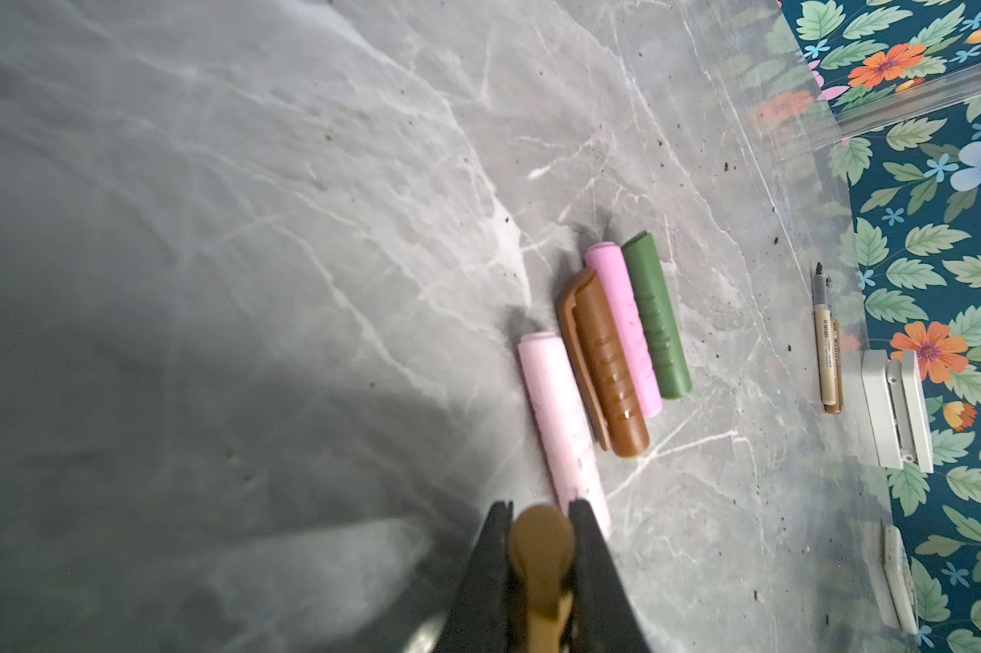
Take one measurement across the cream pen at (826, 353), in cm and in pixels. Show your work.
Physical span ≈ 12.4 cm
Edge pixels: (817, 264), (832, 406)
Apparent span = sqrt((832 - 817)^2 + (406 - 264)^2) = 143 px
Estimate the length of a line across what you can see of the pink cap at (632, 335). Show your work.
Physical span ≈ 5.9 cm
Edge pixels: (598, 243), (661, 410)
Apparent span = sqrt((661 - 598)^2 + (410 - 243)^2) = 178 px
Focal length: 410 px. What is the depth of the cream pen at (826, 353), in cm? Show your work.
Depth = focal length * physical span / apparent span = 410 * 12.4 / 143 = 35.6 cm
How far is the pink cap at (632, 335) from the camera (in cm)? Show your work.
Depth = focal length * physical span / apparent span = 410 * 5.9 / 178 = 13.6 cm
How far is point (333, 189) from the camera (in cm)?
8.5
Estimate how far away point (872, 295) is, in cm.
68.1
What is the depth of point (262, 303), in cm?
7.4
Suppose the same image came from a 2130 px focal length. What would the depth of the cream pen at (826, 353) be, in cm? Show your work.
Depth = focal length * physical span / apparent span = 2130 * 12.4 / 143 = 184.7 cm
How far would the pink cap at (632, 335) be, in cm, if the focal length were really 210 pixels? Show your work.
Depth = focal length * physical span / apparent span = 210 * 5.9 / 178 = 7.0 cm
